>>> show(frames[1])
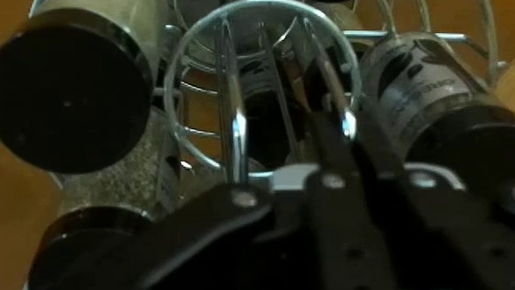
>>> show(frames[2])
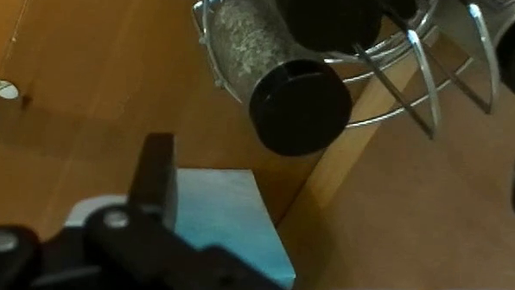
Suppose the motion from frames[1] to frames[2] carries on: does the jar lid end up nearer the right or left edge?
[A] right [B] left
[A] right
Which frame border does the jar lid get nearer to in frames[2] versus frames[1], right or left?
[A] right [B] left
[A] right
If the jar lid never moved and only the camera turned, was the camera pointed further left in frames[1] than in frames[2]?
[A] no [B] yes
[A] no
